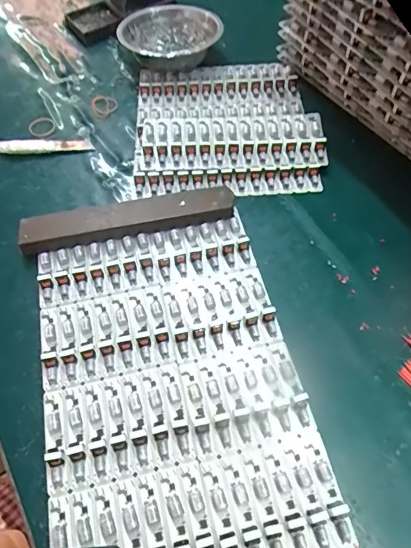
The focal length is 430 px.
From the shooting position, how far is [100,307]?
37.3cm

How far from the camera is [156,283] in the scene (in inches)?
15.18

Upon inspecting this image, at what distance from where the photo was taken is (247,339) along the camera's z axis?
0.35 meters

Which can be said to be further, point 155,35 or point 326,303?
point 155,35

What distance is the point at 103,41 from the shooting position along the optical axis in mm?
607

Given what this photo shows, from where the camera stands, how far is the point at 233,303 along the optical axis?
0.37 meters

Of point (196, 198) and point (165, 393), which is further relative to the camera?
point (196, 198)

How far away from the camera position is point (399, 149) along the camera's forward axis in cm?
47.3

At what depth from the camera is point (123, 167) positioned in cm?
47.3

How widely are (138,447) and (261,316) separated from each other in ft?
0.46

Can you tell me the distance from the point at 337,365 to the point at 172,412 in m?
0.14

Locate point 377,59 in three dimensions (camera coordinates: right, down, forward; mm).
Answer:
(170, -212, 432)

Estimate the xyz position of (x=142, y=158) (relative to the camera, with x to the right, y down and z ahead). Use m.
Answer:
(-0.067, -0.123, 0.464)

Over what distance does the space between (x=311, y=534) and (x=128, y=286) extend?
0.24 m

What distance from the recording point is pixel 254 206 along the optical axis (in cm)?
43.6

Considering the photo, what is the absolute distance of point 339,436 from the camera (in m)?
0.32

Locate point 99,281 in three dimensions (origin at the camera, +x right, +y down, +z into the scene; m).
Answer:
(-0.094, 0.007, 0.385)

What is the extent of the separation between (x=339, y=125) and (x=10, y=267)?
38.2 centimetres

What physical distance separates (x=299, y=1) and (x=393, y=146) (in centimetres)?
19.9

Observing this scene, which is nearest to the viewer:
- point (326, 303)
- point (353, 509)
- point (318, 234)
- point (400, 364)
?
point (353, 509)

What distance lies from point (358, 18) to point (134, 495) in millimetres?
473

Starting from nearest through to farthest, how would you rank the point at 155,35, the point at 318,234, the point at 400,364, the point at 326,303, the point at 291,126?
the point at 400,364, the point at 326,303, the point at 318,234, the point at 291,126, the point at 155,35

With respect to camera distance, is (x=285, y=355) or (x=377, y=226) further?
(x=377, y=226)
